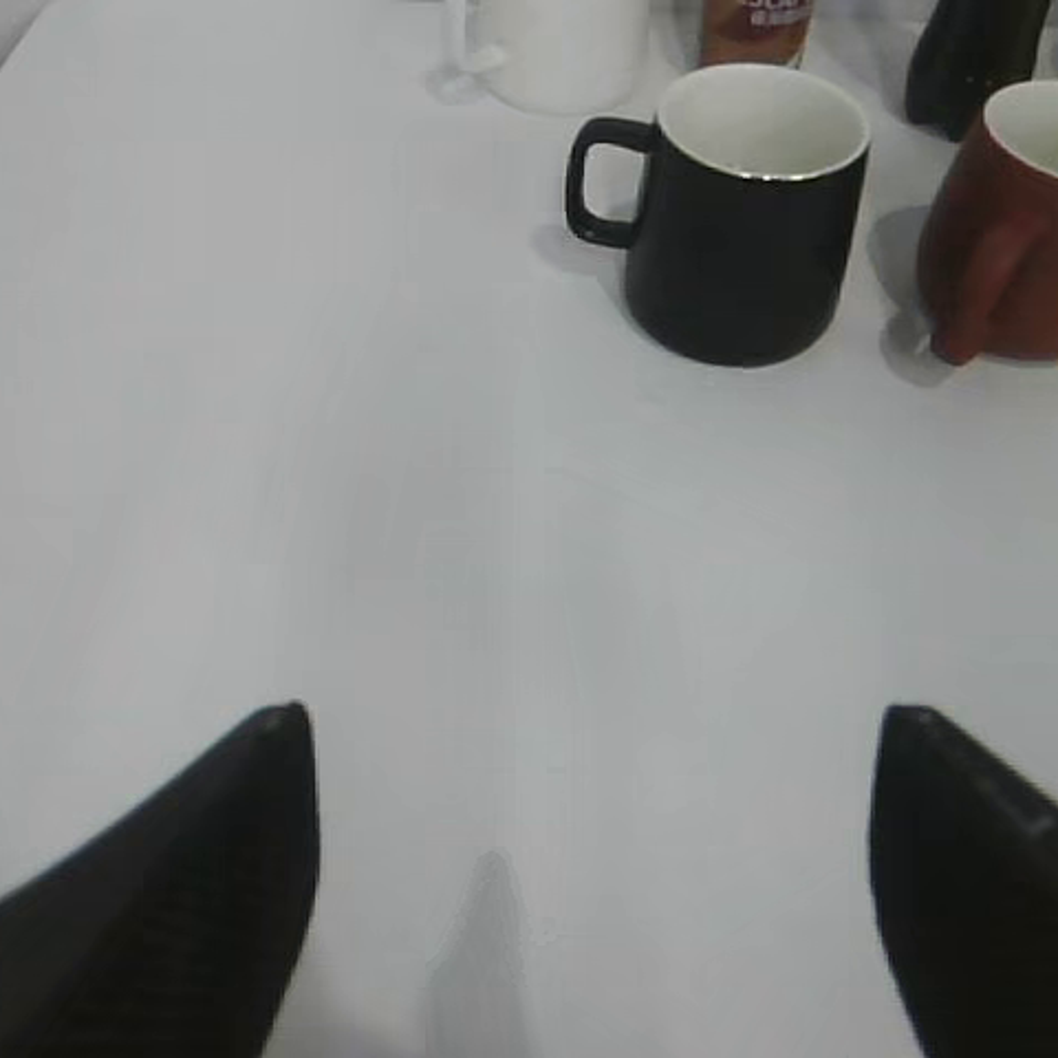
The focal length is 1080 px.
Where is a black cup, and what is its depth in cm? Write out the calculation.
Position in the image: (754, 153)
Endpoints: (681, 352), (737, 65)
Size in the image = sqrt((737 - 681)**2 + (352 - 65)**2) = 292 px
Real size ~ 11.5 cm
Distance from the camera = focal length * real size / size in the image = 1080 * 11.5 / 292 = 42.5 cm
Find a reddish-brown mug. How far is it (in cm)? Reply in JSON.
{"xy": [1048, 225], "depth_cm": 39.8}
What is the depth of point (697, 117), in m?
0.432
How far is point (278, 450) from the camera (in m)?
0.393
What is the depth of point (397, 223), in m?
0.492
